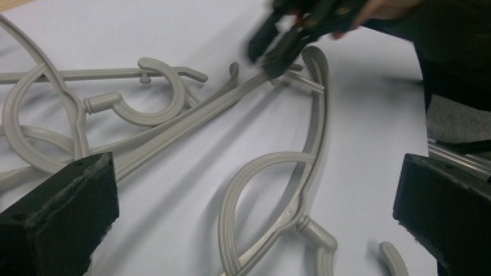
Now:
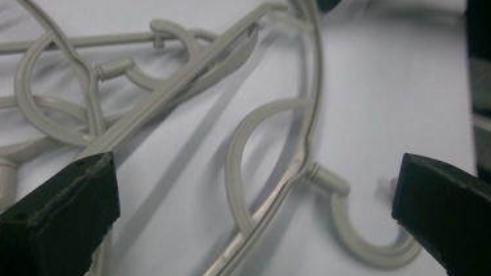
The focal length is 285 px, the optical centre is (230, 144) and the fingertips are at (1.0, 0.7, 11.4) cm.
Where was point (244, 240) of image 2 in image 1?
out of view
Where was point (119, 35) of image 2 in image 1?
[107, 70]
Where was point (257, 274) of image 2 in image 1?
out of view
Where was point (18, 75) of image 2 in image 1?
[7, 105]
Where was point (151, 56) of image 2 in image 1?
[137, 91]
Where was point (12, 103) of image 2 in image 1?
out of view
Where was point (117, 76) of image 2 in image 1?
[104, 110]
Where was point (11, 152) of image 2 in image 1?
out of view
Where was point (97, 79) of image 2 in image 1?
[85, 112]
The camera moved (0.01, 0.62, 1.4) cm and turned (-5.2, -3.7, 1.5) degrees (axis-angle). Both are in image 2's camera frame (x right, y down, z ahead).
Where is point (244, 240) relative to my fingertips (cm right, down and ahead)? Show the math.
Same point in image 1: out of view, so can't triangulate
Depth by eye ≈ 17.5 cm
Right of the camera = (x - centre x) * depth / focal length = (244 - 230) * 17.5 / 285 = 0.9 cm
Down from the camera = (y - centre y) * depth / focal length = (240 - 144) * 17.5 / 285 = 5.9 cm
Offset = (right, down, depth) - fingertips = (0.9, 5.9, 17.5) - (1.0, 0.7, 11.4) = (-0.1, 5.2, 6.1) cm
Between the fingers? no
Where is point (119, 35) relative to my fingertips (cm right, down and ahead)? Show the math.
Same point in image 1: (107, 70)
Lens distortion: small
Without the rotation = (107, 70) rotated by (5.2, 3.7, -1.5) degrees = (123, 47)
Shift in y = 47 - 35 = 12 px
Pixels from centre = 47 - 144 = -97 px
Depth = (focal length * move down - pixels from centre * move ahead) / shift = (285 * 0.62 - (-97) * 1.4) / 12 = (176.7 - (-135.8)) / 12 = 312.5 / 12 = 26.0 cm
Right of the camera = (x - centre x) * depth / focal length = (119 - 230) * 26.0 / 285 = -10.1 cm
Down from the camera = (y - centre y) * depth / focal length = (35 - 144) * 26.0 / 285 = -9.9 cm
Offset = (right, down, depth) - fingertips = (-10.1, -9.9, 26.0) - (1.0, 0.7, 11.4) = (-11.1, -10.6, 14.6) cm
Between the fingers? no
